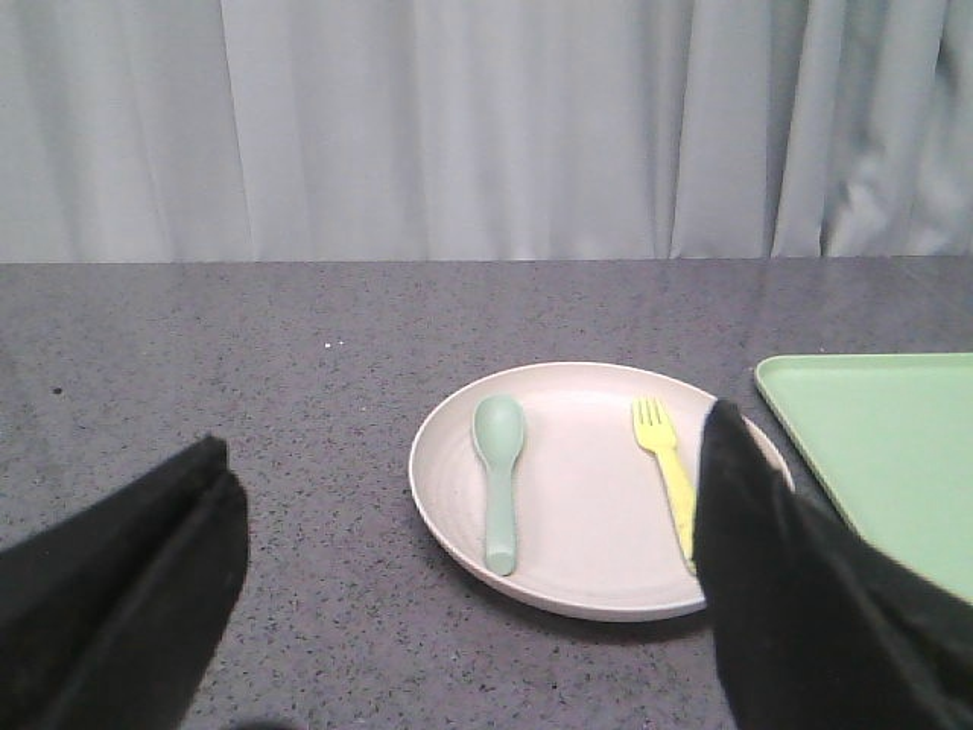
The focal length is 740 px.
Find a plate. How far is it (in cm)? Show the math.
Location: (599, 558)
Endpoints: (411, 480), (664, 495)
Size in the image = √((664 - 411)² + (495 - 480)²) = 253 px
True size ≈ 15.6 cm
Depth = focal length × true size / size in the image = 740 × 15.6 / 253 = 45.6 cm
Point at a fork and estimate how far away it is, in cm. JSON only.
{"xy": [649, 418], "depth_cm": 50.8}
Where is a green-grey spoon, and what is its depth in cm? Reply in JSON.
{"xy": [497, 417], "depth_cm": 49.4}
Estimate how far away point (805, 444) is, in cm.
49.0
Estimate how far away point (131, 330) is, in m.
0.645
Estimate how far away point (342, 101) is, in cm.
70.3
